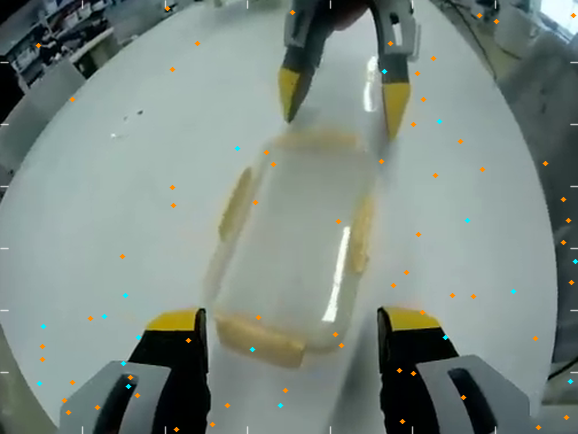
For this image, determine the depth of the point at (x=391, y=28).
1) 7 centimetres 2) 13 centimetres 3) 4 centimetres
2
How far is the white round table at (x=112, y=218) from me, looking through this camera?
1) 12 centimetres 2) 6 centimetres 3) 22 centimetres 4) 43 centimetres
3
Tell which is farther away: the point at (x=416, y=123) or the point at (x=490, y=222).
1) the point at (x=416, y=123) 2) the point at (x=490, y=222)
1
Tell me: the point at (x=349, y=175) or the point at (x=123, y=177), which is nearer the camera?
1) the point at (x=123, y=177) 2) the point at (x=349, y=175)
2
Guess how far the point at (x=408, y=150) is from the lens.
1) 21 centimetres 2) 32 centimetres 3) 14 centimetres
1
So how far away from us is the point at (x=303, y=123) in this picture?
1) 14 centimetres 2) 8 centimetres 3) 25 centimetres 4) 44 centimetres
3
